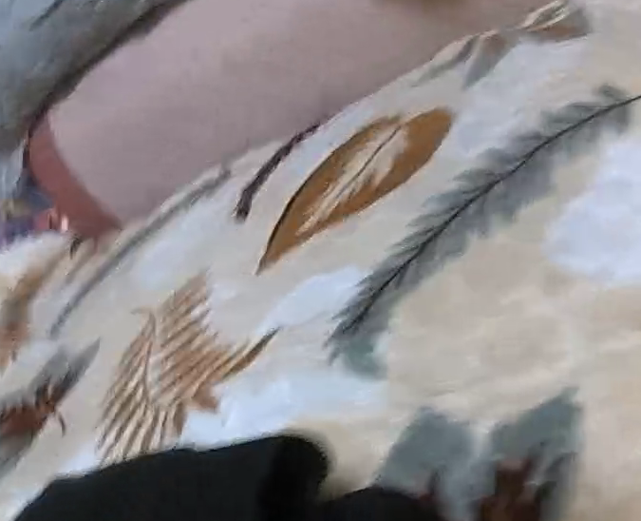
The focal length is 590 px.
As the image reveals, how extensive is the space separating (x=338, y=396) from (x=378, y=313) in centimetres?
5.0

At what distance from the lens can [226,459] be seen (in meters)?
0.219

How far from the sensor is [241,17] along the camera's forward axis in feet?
1.792

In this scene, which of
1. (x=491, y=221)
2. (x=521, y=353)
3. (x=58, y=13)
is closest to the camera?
(x=521, y=353)

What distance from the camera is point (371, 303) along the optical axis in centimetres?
29.5

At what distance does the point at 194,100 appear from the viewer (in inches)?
23.37

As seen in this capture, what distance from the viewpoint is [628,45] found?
1.093ft

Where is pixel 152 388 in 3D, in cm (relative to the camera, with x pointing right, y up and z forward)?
(-10.7, -8.0, 35.7)

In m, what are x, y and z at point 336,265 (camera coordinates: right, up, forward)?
(0.009, -0.003, 0.337)

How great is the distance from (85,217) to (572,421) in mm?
655

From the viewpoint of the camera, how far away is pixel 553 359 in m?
0.211

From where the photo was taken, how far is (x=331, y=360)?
276mm

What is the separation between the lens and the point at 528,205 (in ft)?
0.919

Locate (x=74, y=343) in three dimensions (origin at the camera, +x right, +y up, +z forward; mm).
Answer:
(-216, -68, 481)

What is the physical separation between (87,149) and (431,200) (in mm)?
473

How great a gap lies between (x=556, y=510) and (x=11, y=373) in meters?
0.511

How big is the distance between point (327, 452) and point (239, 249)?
0.218 metres

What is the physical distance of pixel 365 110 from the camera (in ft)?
1.614

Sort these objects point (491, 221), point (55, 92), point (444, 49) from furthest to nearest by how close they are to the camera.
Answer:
point (55, 92)
point (444, 49)
point (491, 221)

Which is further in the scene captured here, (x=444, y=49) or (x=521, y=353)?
(x=444, y=49)

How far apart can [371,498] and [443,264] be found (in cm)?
13.6

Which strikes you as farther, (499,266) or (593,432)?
(499,266)

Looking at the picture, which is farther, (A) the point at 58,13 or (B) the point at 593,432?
(A) the point at 58,13
